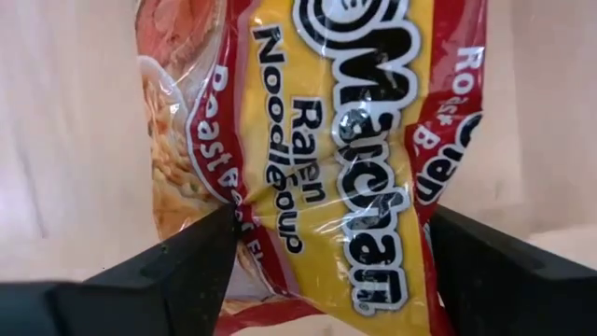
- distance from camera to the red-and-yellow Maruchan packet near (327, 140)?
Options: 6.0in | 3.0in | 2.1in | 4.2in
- 3.0in
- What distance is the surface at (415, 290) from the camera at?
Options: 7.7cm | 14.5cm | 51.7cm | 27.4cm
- 7.7cm
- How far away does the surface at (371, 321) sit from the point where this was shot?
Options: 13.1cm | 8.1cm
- 8.1cm
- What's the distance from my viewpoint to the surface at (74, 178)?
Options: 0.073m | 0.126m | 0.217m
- 0.126m
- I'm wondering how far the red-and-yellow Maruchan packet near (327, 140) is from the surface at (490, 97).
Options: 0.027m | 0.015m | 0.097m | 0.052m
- 0.097m
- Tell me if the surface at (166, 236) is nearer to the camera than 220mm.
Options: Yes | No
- Yes
